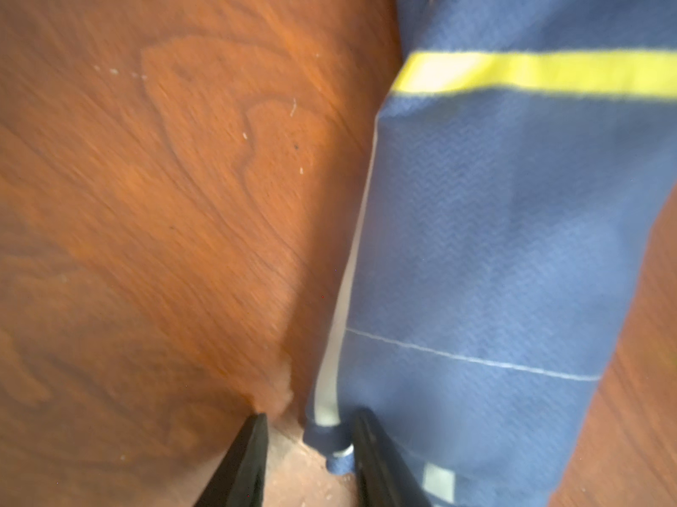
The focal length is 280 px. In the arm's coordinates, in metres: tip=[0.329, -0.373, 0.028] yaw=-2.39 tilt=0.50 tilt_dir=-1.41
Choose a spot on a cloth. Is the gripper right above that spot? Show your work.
Cloth: at (548, 110)
Spot straight below the gripper: (314, 417)
Offset right in the picture ~ 0.056 m
Offset up in the picture ~ 0.087 m
Picture right, in the arm's axes = (cos(yaw), sin(yaw)) = (cos(-2.39), sin(-2.39)) = (-0.731, -0.683)
Picture up, in the arm's axes = (-sin(yaw), cos(yaw)) = (0.683, -0.731)
Move = offset right * picture right + offset up * picture up = 0.056 * (-0.731, -0.683) + 0.087 * (0.683, -0.731) = (0.018, -0.102) m
New position = tip + move = (0.329, -0.373) + (0.018, -0.102) = (0.347, -0.475) m
Length of the move = sqrt(0.018**2 + (-0.102)**2) = 0.104 m
Lined up (within 0.02 m)? 0.104 >= 0.02, so no
